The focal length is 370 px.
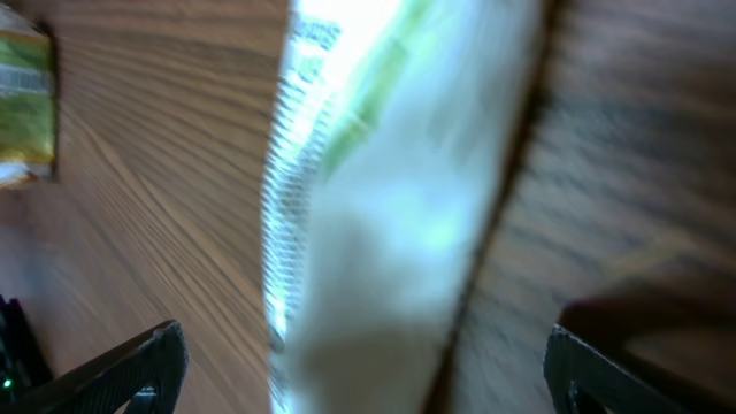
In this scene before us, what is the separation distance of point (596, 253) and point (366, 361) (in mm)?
68

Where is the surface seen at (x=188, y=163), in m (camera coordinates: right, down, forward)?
(-0.093, -0.022, 0.196)

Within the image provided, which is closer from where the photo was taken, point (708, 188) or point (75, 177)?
point (708, 188)

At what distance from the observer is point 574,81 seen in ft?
0.284

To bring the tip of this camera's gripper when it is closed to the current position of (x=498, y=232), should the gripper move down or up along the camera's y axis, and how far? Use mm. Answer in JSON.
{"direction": "up", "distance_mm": 27}

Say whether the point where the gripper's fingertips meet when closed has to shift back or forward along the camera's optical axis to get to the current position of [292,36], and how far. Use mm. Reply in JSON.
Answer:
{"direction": "forward", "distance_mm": 44}

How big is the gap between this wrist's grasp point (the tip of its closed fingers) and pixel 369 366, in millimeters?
20

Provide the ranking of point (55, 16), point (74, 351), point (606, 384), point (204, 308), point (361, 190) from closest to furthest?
point (606, 384) < point (361, 190) < point (204, 308) < point (55, 16) < point (74, 351)

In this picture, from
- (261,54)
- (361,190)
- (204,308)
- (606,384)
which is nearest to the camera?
(606,384)

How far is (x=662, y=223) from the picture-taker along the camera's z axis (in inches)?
3.17

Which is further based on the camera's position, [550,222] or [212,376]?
[212,376]

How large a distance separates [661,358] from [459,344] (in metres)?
0.050

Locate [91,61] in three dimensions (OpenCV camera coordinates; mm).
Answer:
(-188, -99, 253)

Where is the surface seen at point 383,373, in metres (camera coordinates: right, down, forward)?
(0.006, 0.051, 0.112)

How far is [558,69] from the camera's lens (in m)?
0.088

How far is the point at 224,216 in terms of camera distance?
0.182 meters

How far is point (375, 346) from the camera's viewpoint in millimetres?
109

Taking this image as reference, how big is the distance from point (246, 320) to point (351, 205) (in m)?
0.119

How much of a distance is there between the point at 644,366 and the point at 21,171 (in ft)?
1.394

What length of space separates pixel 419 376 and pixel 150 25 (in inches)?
8.60

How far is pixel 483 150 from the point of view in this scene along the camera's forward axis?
9.3 centimetres

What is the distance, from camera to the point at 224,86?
0.551 ft

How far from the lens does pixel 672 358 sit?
0.272 ft

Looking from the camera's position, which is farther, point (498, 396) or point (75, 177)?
point (75, 177)

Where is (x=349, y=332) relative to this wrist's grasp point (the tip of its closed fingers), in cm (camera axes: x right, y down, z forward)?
(-0.4, 0.1, 1.1)

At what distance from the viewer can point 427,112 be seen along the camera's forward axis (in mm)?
87

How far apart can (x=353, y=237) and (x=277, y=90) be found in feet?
0.263
